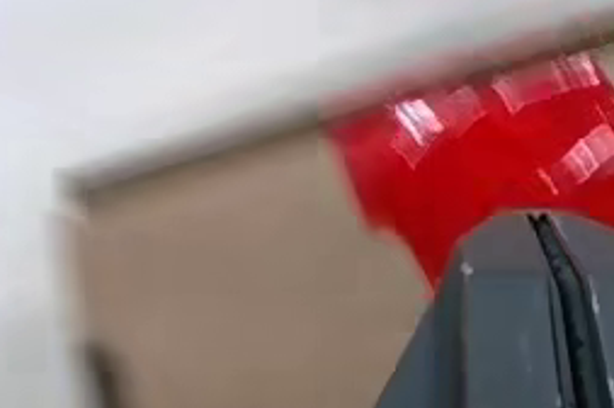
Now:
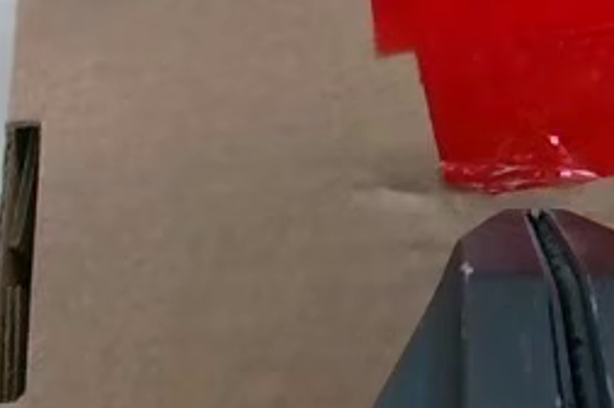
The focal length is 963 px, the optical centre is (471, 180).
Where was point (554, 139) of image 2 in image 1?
out of view
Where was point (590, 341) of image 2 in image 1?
on the gripper
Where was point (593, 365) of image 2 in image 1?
on the gripper
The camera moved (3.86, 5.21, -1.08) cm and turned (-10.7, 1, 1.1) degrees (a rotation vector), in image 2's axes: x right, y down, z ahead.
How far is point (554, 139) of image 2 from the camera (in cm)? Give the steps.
Match in image 1: out of view, so can't triangulate
Depth ≈ 11.4 cm
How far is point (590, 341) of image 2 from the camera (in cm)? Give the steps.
Match in image 1: it moves with the camera, so can't triangulate
Depth ≈ 6.8 cm
